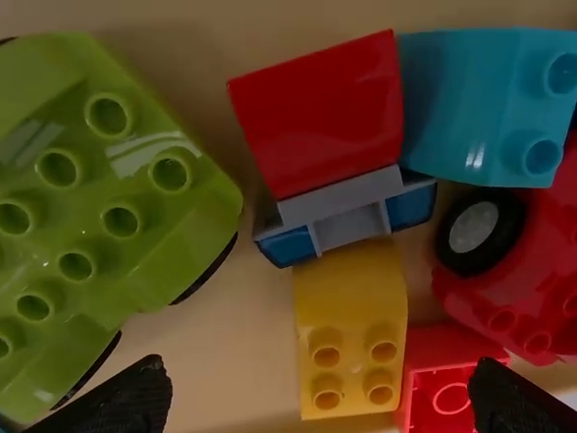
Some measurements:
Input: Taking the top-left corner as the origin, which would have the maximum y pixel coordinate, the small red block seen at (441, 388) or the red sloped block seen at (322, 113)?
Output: the small red block
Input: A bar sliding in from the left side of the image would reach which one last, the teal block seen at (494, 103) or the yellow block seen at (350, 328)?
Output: the teal block
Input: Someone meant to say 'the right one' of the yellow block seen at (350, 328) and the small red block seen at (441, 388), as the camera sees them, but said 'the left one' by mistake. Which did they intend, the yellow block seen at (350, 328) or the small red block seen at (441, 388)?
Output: the small red block
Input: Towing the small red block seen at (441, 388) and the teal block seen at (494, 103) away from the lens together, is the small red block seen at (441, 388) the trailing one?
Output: no
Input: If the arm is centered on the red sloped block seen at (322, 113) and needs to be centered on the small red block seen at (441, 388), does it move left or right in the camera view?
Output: right
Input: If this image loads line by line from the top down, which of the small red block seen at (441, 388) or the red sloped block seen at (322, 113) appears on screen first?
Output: the red sloped block
